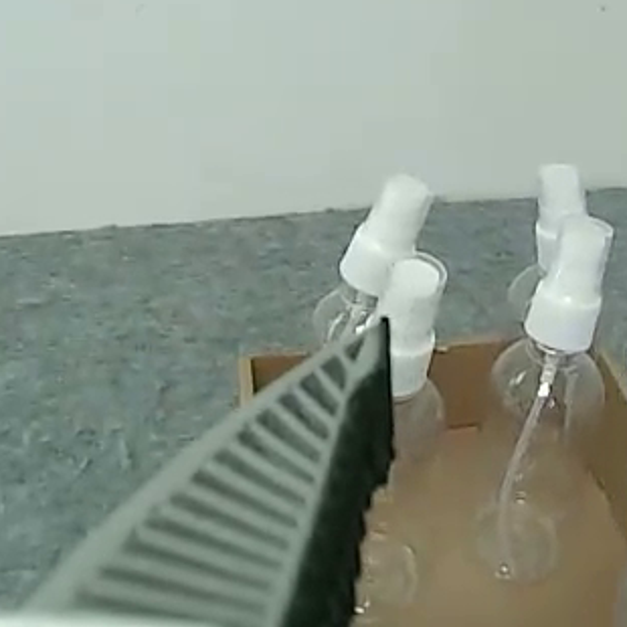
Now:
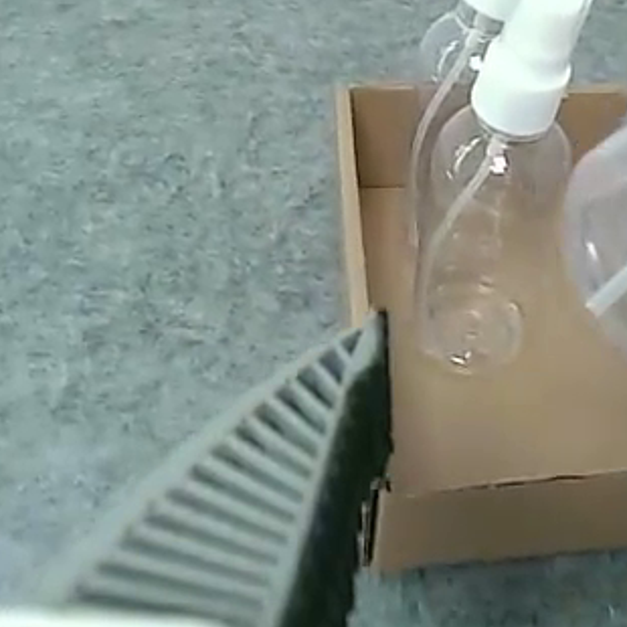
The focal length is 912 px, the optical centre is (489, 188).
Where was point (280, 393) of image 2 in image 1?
on the gripper
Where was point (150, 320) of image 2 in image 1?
hidden
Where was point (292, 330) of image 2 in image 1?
hidden
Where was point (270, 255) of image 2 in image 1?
hidden
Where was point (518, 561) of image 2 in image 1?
out of view
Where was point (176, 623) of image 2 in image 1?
on the gripper
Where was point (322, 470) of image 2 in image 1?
on the gripper
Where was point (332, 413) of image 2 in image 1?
on the gripper
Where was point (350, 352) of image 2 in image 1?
on the gripper
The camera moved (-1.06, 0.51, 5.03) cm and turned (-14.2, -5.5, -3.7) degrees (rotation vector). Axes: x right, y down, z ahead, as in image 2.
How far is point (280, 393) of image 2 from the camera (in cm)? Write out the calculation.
Match in image 1: it moves with the camera, so can't triangulate
Depth by eye ≈ 10.5 cm
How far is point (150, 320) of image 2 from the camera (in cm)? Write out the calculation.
Match in image 1: hidden, so can't triangulate
Depth by eye ≈ 31.6 cm
